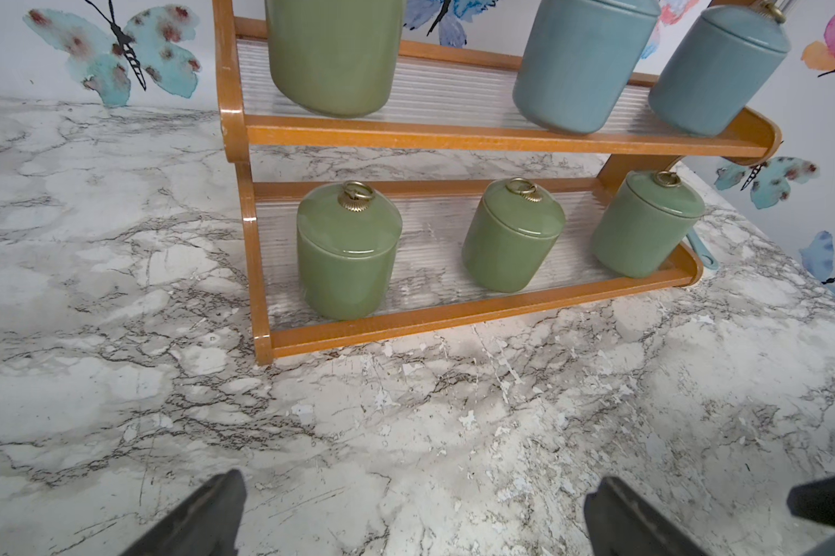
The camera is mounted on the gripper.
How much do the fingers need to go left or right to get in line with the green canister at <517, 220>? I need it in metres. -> 0.086 m right
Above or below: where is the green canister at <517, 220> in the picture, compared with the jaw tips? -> Above
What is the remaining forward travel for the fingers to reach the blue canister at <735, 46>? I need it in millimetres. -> About 280 mm
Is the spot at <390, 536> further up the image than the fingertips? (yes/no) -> No
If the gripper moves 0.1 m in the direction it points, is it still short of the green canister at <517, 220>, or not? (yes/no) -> Yes
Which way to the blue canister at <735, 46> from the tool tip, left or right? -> Right
